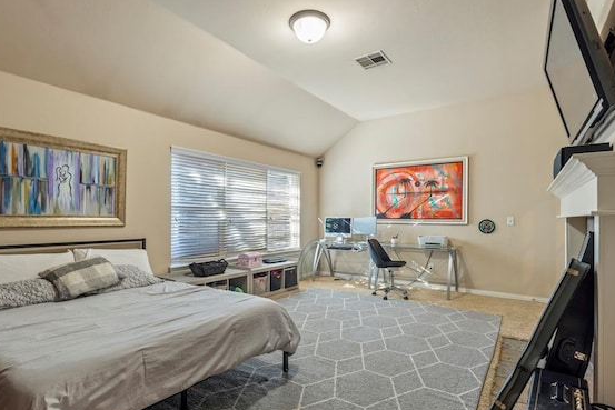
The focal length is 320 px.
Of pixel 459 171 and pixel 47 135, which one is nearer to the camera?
pixel 47 135

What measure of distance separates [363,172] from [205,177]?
2.89m

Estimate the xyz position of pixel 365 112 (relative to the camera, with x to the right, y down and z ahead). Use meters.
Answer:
(0.98, -1.56, 5.50)

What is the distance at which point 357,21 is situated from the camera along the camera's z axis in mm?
2910

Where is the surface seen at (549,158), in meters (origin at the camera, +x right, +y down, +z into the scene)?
(3.25, -0.62, 4.34)

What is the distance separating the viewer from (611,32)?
1651 millimetres

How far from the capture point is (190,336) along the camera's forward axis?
1.78 metres

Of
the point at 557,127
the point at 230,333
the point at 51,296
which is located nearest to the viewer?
the point at 230,333

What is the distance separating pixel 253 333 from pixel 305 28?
8.25 feet

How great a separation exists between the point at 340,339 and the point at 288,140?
354cm

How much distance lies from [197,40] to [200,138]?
1378mm

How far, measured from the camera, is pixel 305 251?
241 inches

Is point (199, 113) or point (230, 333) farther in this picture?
point (199, 113)

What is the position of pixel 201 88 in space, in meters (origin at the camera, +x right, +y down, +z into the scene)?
(-1.24, -1.37, 3.83)

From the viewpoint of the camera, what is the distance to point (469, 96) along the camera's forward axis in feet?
15.4

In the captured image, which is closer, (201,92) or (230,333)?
(230,333)

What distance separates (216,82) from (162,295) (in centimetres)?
252

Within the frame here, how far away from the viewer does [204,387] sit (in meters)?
2.18

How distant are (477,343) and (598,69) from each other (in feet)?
7.91

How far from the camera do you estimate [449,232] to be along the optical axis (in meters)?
5.08

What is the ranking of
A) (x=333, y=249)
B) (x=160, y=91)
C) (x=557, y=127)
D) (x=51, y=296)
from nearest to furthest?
(x=51, y=296), (x=160, y=91), (x=557, y=127), (x=333, y=249)

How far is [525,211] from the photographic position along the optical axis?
4484 millimetres

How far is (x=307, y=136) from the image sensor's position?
569 cm
